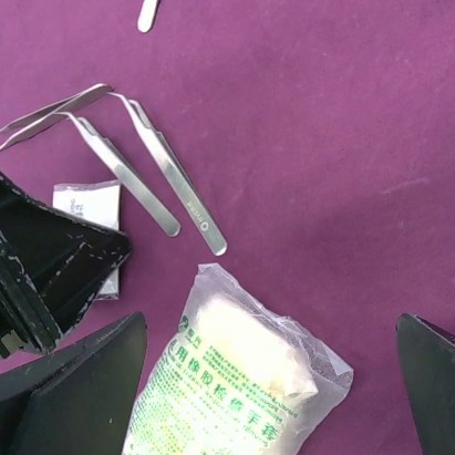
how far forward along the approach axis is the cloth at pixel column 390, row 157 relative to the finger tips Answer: Around 3.0 in to go.
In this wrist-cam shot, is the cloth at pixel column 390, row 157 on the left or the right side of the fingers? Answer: Right.
